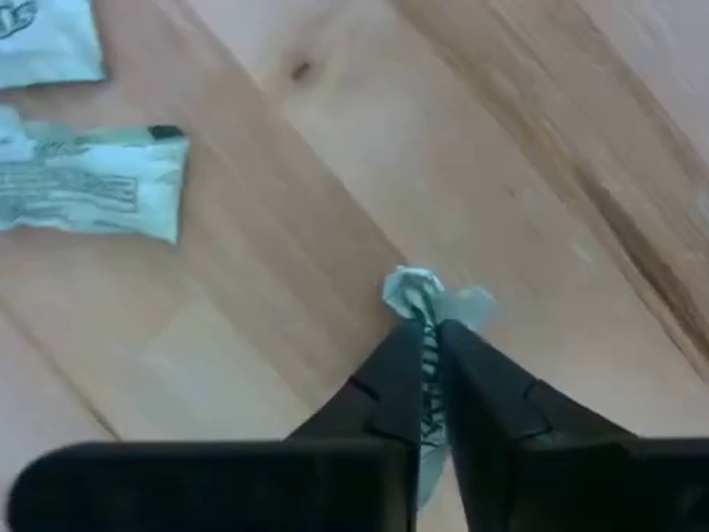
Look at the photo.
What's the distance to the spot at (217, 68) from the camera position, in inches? 4.2
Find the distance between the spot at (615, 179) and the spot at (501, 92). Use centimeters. 2.9
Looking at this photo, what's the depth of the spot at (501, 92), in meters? 0.094
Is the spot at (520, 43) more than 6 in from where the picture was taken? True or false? False
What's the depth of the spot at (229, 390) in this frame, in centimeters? 12.5
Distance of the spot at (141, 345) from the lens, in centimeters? 12.7
